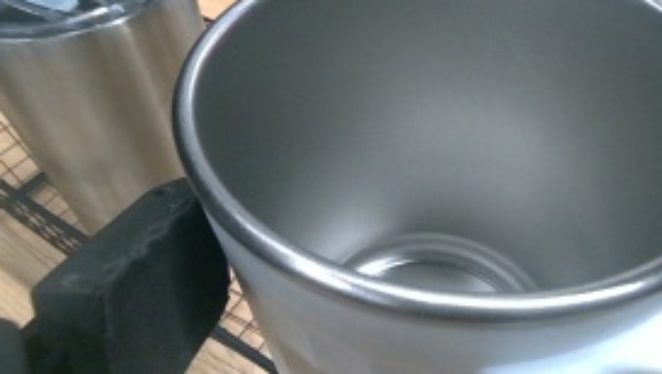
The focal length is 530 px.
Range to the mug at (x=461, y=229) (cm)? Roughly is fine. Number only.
14
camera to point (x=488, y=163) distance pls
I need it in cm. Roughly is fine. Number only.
12
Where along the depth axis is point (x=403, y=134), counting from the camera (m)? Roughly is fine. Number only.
0.13
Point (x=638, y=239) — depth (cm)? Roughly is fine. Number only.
9
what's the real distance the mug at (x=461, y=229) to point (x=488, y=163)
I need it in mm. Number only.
21
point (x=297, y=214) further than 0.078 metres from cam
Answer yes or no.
yes
